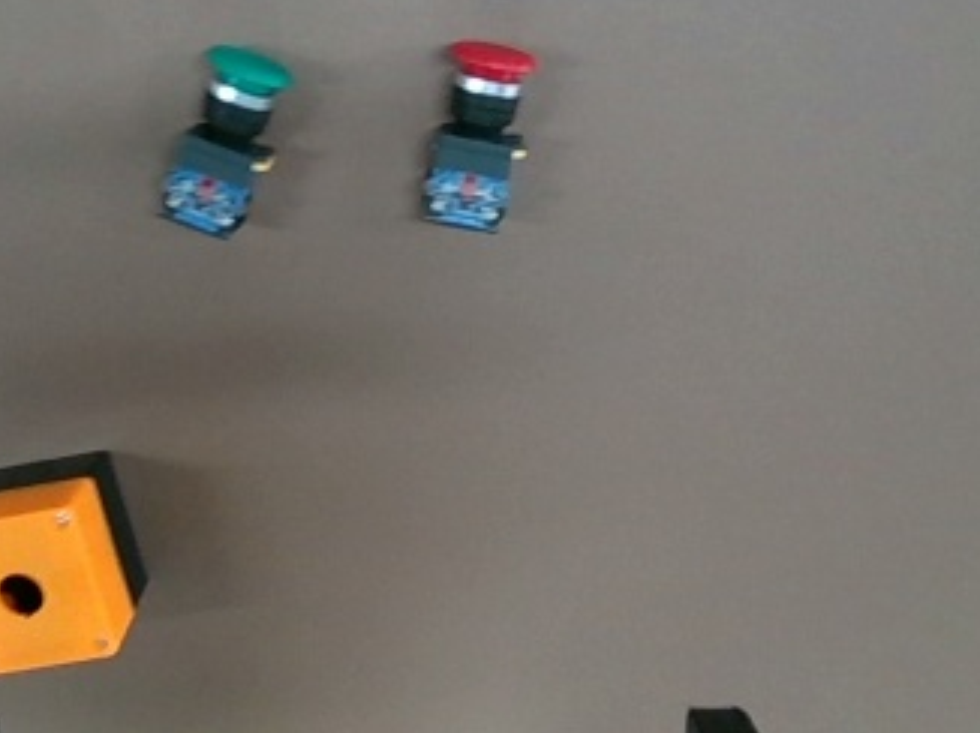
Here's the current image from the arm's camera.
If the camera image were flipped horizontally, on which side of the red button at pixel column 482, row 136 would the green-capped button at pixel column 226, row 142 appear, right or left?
right
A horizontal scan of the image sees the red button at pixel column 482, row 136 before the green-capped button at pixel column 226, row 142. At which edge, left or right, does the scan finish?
left
